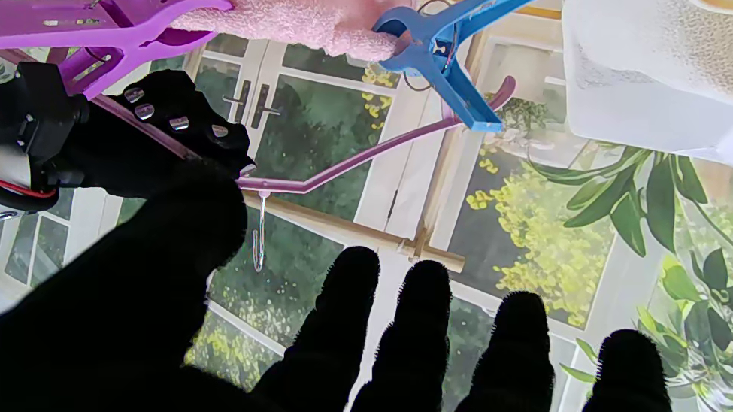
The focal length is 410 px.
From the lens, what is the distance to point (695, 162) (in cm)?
44.6

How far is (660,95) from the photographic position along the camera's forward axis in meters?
0.452

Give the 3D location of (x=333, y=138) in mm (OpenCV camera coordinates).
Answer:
(-49, -100, 603)

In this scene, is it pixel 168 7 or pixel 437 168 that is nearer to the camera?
pixel 168 7

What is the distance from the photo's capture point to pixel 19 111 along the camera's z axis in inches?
8.45

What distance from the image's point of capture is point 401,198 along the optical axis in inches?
22.25

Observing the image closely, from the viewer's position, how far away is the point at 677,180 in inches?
17.82

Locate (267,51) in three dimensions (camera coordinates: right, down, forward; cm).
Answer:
(-16.3, -25.4, 65.5)

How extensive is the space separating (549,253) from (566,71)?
0.728ft

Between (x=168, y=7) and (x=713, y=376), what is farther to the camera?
(x=713, y=376)

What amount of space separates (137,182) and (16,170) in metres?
0.076

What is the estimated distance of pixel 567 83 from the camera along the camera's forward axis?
500 mm

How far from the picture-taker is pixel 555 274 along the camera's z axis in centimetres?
49.8

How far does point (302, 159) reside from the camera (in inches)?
24.42

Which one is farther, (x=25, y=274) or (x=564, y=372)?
(x=25, y=274)

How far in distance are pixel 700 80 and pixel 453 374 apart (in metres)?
0.431

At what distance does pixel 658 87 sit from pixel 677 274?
20.2 centimetres

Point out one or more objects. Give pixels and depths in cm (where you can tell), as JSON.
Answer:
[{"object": "purple peg", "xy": [90, 21], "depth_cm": 22.6}, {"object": "blue peg", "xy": [447, 50]}]
